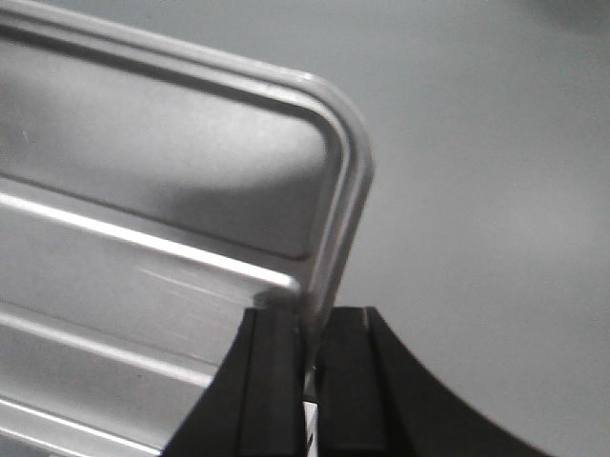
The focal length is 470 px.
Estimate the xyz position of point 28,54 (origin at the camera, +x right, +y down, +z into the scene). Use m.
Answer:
(-0.069, -0.039, 0.118)

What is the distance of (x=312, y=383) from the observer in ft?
0.368

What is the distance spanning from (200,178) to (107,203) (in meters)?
0.029

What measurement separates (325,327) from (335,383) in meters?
0.020

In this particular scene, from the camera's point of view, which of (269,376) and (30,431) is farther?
(30,431)

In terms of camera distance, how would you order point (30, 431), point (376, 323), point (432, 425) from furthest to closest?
point (30, 431), point (376, 323), point (432, 425)

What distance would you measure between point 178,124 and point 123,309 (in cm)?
5.7

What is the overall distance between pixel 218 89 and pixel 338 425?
0.076 metres

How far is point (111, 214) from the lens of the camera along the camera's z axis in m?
0.128

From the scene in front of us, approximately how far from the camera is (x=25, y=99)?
12.2 cm

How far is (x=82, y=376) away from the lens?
0.149m

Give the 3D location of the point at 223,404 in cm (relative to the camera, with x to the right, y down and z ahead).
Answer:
(-1.3, 3.2, 7.9)

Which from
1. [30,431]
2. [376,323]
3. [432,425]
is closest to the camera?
[432,425]

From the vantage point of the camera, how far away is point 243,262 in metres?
0.124

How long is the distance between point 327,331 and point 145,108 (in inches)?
2.74

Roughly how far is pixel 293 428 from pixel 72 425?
0.120 meters

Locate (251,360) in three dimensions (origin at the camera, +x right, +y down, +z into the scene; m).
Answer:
(-0.010, 0.029, 0.093)

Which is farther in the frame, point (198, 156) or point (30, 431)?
point (30, 431)

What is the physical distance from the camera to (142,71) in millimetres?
113

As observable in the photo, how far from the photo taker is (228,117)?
0.373 ft

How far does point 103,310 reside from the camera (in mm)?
138

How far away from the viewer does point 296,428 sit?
7.6 cm

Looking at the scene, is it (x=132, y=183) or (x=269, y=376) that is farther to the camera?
(x=132, y=183)
